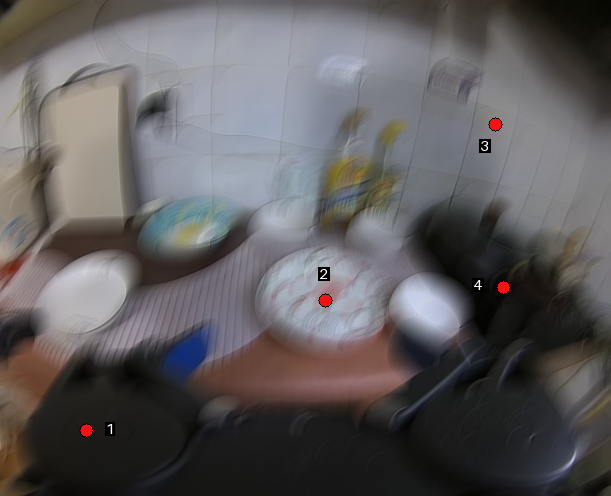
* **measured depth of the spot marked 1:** 4 centimetres
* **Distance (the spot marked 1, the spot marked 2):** 43 centimetres
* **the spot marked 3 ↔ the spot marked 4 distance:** 46 centimetres
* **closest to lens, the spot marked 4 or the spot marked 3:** the spot marked 4
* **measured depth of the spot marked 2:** 46 centimetres
